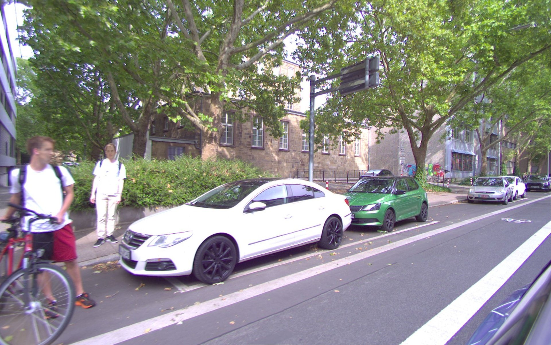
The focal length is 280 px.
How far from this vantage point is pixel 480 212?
10822 millimetres

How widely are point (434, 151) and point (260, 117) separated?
2268 cm

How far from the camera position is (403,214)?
805 centimetres

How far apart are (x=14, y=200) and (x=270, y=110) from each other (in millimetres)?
19339

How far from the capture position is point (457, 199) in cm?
1591

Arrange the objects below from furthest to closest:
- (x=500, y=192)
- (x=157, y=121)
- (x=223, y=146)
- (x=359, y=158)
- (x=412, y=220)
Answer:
(x=359, y=158) → (x=157, y=121) → (x=223, y=146) → (x=500, y=192) → (x=412, y=220)

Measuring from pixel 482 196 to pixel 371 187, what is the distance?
9.60 metres

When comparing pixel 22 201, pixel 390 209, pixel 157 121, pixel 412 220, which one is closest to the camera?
pixel 22 201

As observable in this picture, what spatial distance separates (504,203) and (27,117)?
79749 mm

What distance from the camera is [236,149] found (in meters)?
27.2

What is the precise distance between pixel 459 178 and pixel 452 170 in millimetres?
2518

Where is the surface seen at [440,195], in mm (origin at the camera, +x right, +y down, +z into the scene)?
(10499, 1547, 17715)

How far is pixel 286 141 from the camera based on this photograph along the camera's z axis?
3197 cm

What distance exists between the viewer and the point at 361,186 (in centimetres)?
862

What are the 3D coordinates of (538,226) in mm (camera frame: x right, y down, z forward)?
(7394, 1535, 7886)

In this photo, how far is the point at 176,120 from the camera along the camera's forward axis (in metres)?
8.71

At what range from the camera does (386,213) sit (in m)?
7.32

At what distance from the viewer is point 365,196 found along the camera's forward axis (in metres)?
7.64

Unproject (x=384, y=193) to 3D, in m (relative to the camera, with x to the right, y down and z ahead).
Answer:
(3.04, 0.64, 7.67)

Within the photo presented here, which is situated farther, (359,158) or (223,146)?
(359,158)

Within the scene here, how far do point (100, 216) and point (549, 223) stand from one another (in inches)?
470

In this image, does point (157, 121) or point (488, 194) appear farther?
point (157, 121)

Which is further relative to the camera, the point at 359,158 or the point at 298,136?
the point at 359,158
